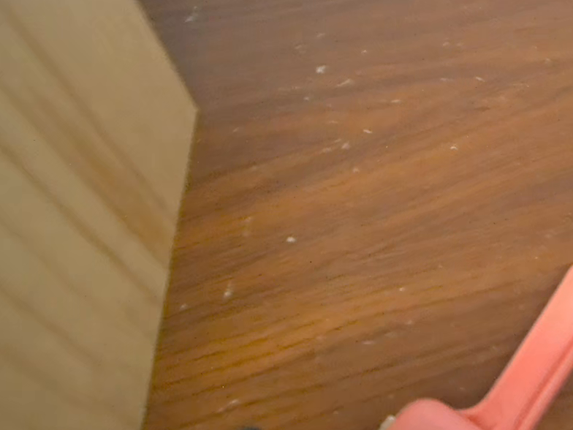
Which of these two is further from the camera: the surface at (x=83, y=122), the surface at (x=430, y=99)?
the surface at (x=430, y=99)
What's the range from the camera to the surface at (x=114, y=408)? A rough figure will do.
21 centimetres
From this vantage point, how far off is the surface at (x=47, y=352)? A rough figure will do.
19 centimetres
Verify: the surface at (x=421, y=408) has smaller depth from the camera than the surface at (x=306, y=371).
yep
Depth estimate for the surface at (x=347, y=291), please. A rough figure will do.
22 centimetres
Find the distance between the surface at (x=430, y=99) and the surface at (x=114, y=408). A rough figure will do.
21 centimetres
Quick check: how far is the surface at (x=306, y=371) from the surface at (x=47, y=352)? A rough figure will do.
8 centimetres
